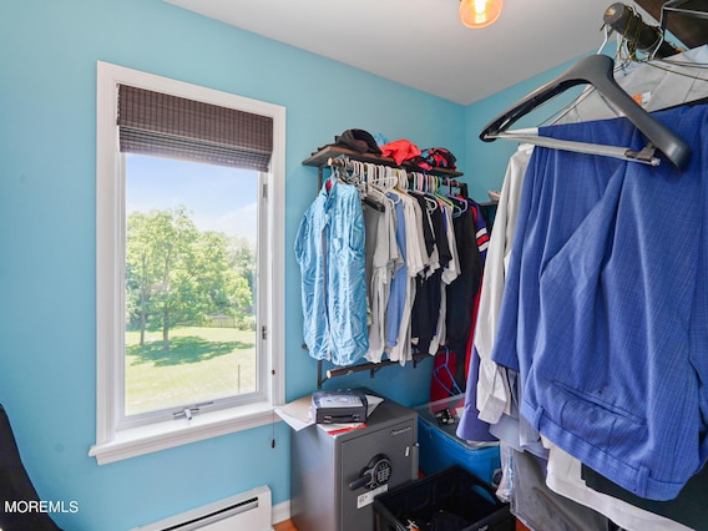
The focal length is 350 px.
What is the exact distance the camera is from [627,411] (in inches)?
20.7

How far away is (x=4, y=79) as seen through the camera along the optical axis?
1.32m

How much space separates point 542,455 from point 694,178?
58cm

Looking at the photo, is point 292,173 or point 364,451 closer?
point 364,451

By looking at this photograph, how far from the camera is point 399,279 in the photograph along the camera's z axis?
1.66 metres

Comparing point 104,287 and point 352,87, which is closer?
point 104,287

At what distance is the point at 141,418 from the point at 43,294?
0.69 m

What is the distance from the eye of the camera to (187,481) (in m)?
1.66

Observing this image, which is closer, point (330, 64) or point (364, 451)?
point (364, 451)

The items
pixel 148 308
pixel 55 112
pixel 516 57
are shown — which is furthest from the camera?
pixel 516 57

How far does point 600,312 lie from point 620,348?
0.07 meters

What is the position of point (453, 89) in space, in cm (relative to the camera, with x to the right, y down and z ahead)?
(68, -121, 240)

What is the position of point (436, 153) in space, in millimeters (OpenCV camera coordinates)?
(485, -652, 2049)

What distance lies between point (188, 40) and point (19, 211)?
1037 millimetres

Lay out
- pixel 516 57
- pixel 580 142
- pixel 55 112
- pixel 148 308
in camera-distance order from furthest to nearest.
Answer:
pixel 516 57
pixel 148 308
pixel 55 112
pixel 580 142

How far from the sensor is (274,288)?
6.09 feet

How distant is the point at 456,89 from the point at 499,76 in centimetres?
28

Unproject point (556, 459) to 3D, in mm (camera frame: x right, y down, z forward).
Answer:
(391, 374, 676)

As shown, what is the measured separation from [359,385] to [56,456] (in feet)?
4.69

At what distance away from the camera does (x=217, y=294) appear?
1.83 meters

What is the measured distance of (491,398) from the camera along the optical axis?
0.79 m

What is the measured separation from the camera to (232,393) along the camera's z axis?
6.12 ft

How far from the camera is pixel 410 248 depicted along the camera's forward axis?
1.61 meters
